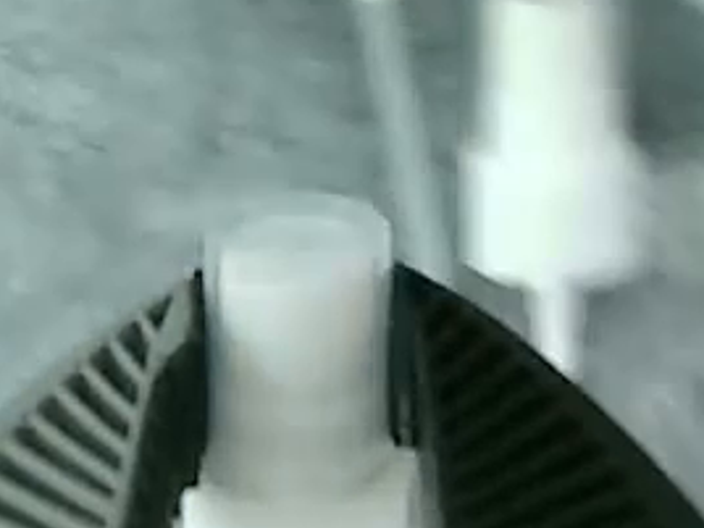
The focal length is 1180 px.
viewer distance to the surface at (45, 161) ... 17.0 cm.
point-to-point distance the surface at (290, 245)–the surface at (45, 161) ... 6.0 cm.
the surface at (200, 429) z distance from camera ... 12.6 cm.
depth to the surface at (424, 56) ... 16.6 cm.
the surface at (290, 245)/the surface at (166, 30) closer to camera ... The surface at (290, 245).
